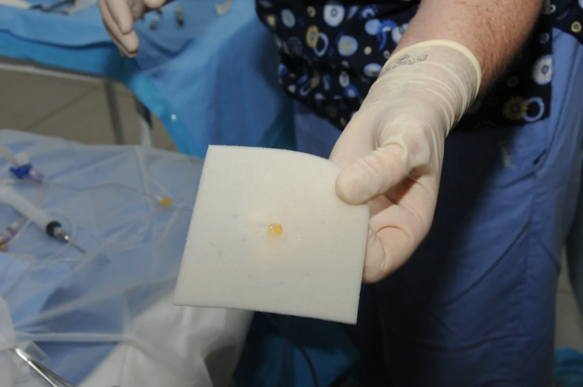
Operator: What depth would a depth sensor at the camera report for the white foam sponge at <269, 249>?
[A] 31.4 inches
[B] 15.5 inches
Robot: B
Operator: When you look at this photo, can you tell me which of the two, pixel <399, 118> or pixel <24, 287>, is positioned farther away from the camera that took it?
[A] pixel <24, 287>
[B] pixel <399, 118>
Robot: A
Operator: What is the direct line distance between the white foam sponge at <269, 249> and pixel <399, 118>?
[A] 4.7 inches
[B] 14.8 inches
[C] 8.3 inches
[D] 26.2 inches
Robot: A
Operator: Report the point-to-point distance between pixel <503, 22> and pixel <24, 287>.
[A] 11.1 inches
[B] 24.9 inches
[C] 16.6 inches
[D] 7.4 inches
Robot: C
